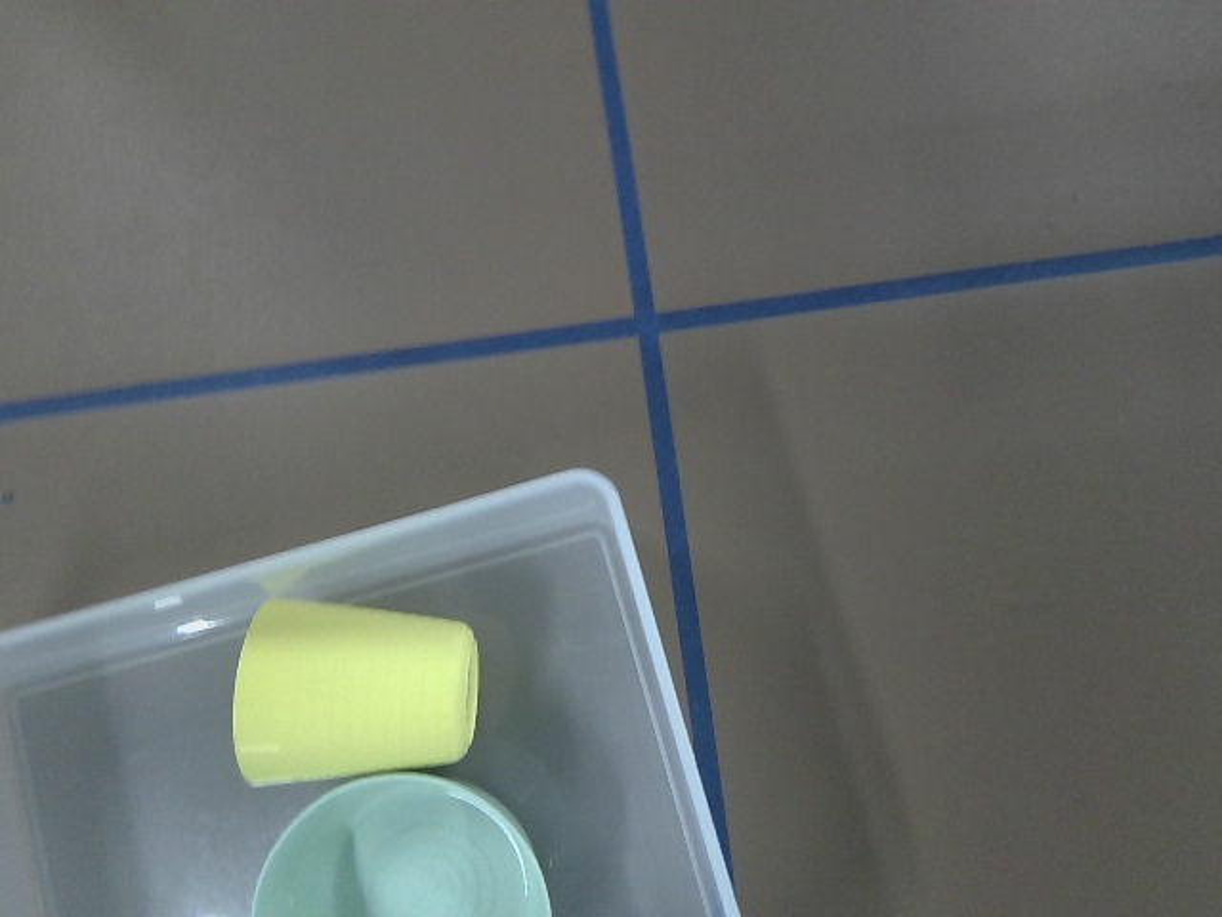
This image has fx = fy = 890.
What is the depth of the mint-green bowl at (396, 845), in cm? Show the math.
Actual span ≈ 10.7 cm
Edge pixels: (275, 845), (529, 845)
Apparent span = 529 - 275 = 254 px
Depth = focal length · actual span / apparent span = 890 · 10.7 / 254 = 37.5 cm
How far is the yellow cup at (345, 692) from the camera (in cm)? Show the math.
Actual span ≈ 9.2 cm
Edge pixels: (233, 692), (476, 692)
Apparent span = 476 - 233 = 243 px
Depth = focal length · actual span / apparent span = 890 · 9.2 / 243 = 33.7 cm
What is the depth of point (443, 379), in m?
0.42
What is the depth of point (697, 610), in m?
0.40
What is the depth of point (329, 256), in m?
0.43
